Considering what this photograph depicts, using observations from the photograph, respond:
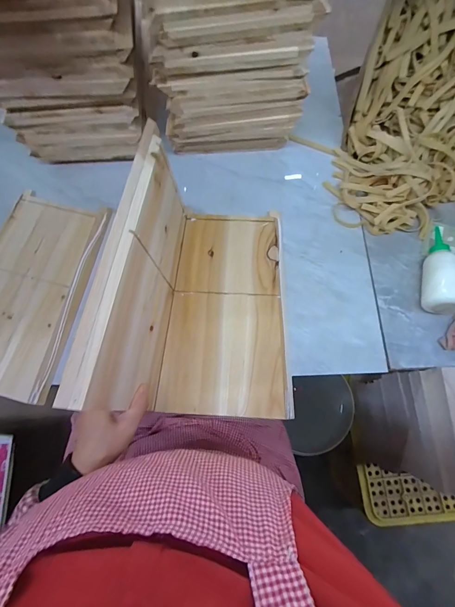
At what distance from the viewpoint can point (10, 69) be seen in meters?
0.436

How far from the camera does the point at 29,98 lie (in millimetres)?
470

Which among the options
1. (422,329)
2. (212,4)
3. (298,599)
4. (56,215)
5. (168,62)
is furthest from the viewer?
(56,215)

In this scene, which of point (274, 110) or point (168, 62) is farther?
point (274, 110)

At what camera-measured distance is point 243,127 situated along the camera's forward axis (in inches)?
21.22

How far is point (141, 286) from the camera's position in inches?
15.18

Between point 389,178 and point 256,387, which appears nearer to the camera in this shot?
point 256,387

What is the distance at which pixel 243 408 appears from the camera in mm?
466

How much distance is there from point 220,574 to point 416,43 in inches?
30.68

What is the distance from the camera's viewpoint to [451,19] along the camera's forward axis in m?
0.487

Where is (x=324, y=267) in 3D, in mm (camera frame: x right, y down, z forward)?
(181, -67, 551)

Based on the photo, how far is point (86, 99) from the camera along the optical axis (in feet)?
1.591

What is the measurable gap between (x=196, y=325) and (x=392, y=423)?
477 mm

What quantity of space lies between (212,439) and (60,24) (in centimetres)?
66.5

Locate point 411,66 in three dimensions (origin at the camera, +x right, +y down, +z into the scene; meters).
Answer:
(0.331, -0.428, 0.532)

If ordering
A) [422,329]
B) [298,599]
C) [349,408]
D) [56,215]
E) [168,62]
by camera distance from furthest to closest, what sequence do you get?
[349,408]
[56,215]
[422,329]
[168,62]
[298,599]

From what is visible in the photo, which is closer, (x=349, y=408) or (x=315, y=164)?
(x=315, y=164)

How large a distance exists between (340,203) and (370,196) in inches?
2.17

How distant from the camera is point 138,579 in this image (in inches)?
7.31

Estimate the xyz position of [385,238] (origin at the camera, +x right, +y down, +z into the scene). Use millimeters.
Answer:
(299, -122, 559)

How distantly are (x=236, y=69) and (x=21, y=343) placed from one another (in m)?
0.561

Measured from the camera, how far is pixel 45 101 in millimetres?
478

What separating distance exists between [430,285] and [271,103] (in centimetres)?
41.1
